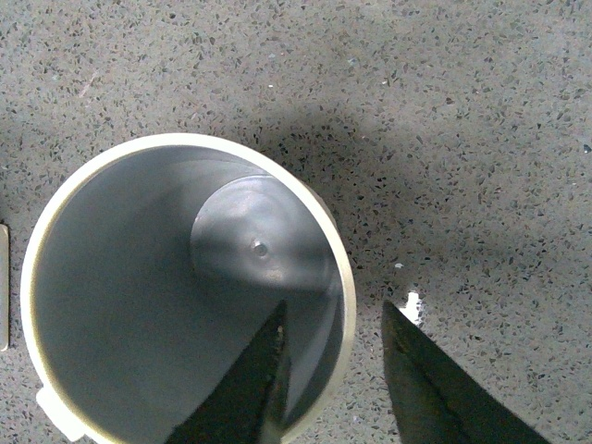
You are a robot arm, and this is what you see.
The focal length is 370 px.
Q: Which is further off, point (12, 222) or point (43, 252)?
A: point (12, 222)
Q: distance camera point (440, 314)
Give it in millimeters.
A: 171 millimeters
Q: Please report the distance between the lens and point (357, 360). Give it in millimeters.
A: 177 millimeters
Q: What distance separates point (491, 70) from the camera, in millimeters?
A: 162 millimeters
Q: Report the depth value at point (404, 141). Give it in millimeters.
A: 169 millimeters
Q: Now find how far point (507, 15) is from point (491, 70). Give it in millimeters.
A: 24 millimeters
